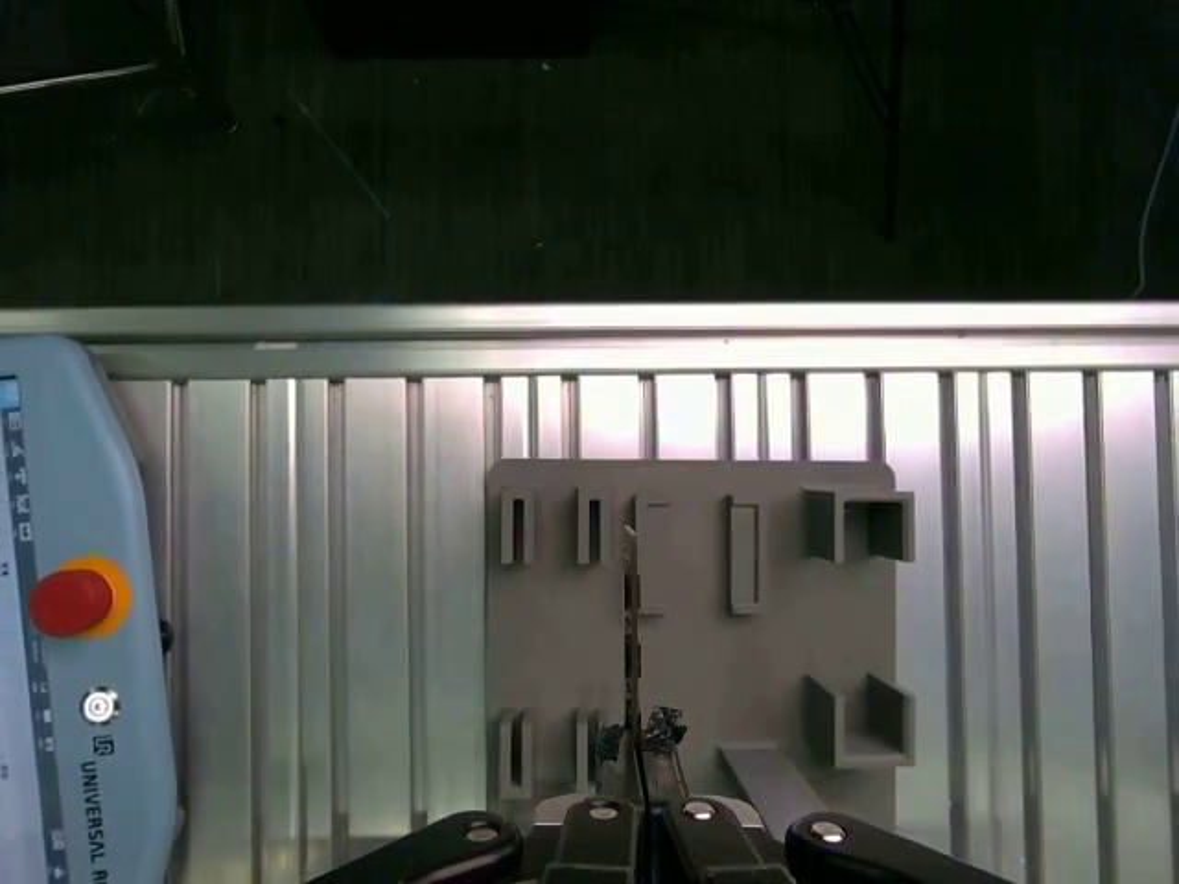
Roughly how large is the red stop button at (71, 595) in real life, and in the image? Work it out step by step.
True span ≈ 2.8 cm
Edge pixels: (71, 569), (71, 636)
Span in the image = 636 − 569 = 67 px
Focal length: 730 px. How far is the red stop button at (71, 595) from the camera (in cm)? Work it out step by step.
Depth = focal length × true span ÷ span in the image = 730 × 2.8 ÷ 67 = 30.5 cm
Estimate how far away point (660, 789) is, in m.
0.13
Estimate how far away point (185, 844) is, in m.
0.36
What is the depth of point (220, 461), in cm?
36.5
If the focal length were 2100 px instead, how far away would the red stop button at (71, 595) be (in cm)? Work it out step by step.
Depth = focal length × true span ÷ span in the image = 2100 × 2.8 ÷ 67 = 87.8 cm
